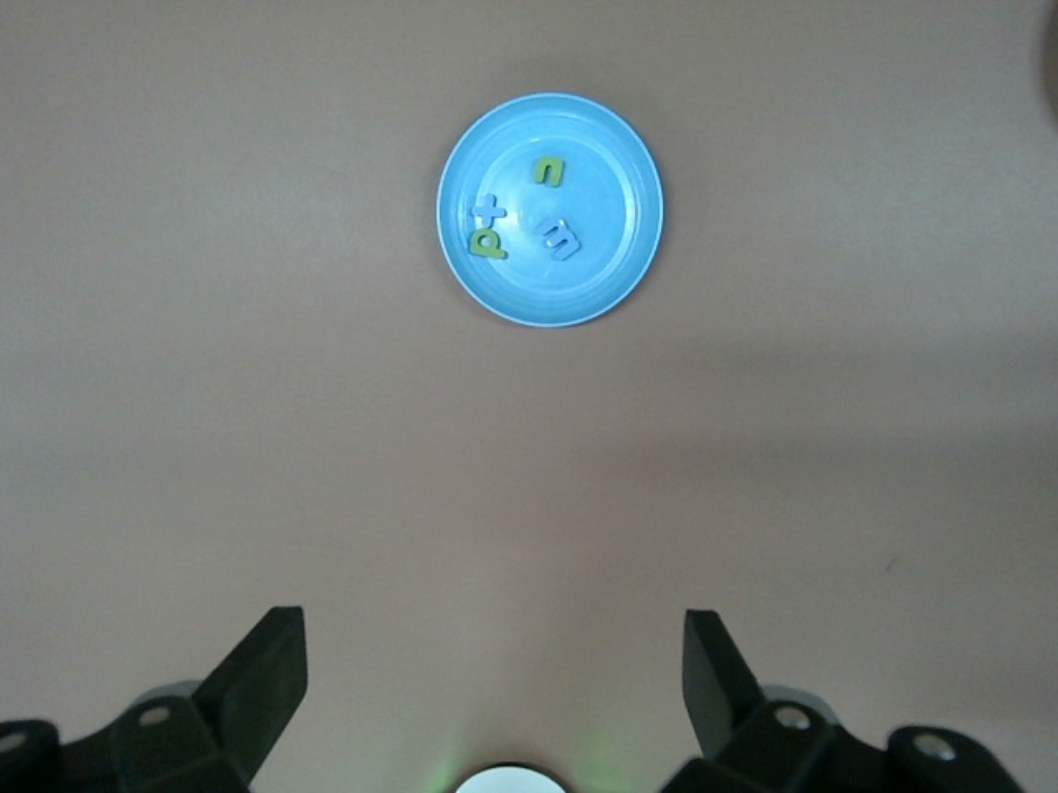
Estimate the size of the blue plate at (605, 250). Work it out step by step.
Actual size ~ 19.9 cm
Edges: (550, 93), (550, 326)
Size in pixels = 326 - 93 = 233 px
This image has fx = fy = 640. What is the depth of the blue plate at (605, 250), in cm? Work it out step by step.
Depth = focal length * actual size / size in pixels = 640 * 19.9 / 233 = 54.7 cm
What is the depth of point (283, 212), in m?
0.596
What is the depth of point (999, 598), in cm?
63.8
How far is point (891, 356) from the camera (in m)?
0.597
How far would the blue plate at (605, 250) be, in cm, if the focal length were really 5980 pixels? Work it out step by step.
Depth = focal length * actual size / size in pixels = 5980 * 19.9 / 233 = 510.7 cm
